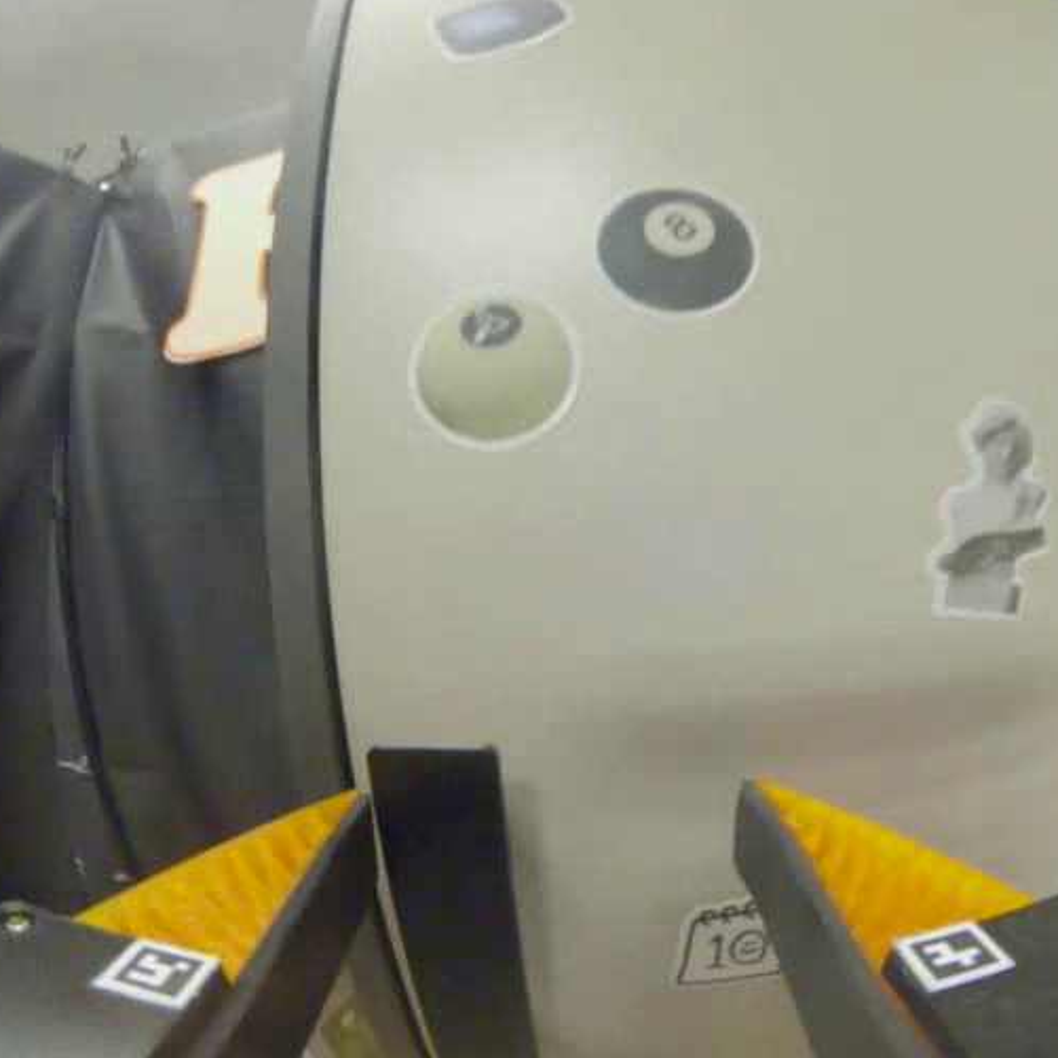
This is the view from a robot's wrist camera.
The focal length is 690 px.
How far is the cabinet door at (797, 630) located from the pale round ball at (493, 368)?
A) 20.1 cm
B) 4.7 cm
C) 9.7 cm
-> C
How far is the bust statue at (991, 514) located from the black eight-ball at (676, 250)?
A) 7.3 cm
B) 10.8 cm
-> B
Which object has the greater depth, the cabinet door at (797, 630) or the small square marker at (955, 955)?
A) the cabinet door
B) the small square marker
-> A
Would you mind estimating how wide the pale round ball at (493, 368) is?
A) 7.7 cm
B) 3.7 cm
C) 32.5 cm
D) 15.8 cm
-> B
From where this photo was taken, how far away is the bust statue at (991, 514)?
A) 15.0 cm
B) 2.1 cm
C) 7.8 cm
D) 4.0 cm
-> A
